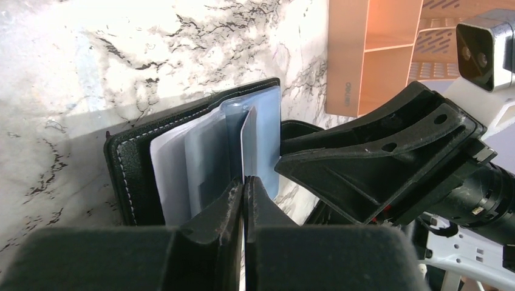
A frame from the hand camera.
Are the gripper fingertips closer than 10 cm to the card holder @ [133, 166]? Yes.
